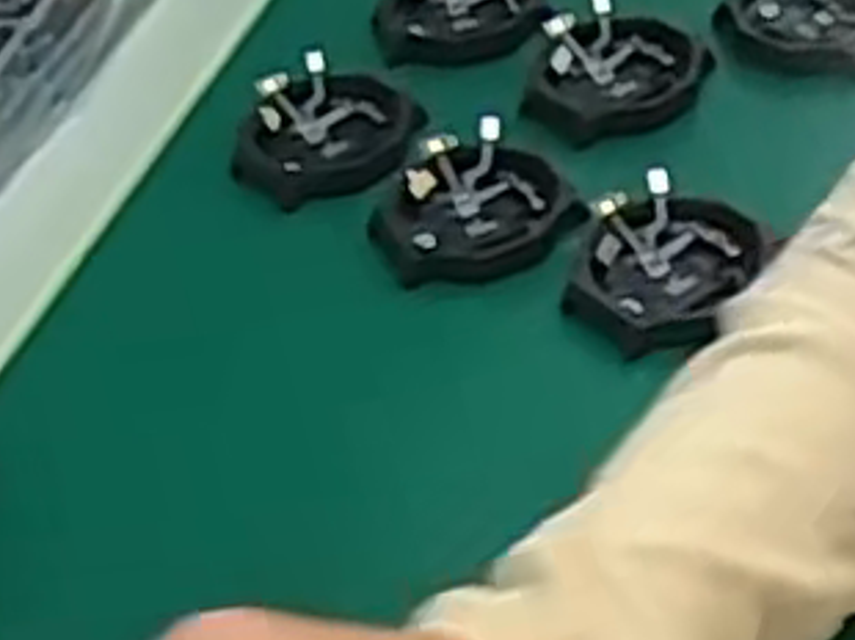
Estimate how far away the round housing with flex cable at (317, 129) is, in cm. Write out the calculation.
Opposite edges: (255, 84), (395, 171)
Physical size ≈ 4.7 cm
Apparent size = √((395 - 255)² + (171 - 84)²) = 165 px
Focal length ≈ 1680 px
Distance = focal length × physical size / apparent size = 1680 × 4.7 / 165 = 47.9 cm
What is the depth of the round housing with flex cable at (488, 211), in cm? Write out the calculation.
Opposite edges: (533, 151), (404, 286)
Physical size ≈ 5.0 cm
Apparent size = √((533 - 404)² + (286 - 151)²) = 187 px
Distance = focal length × physical size / apparent size = 1680 × 5.0 / 187 = 44.9 cm
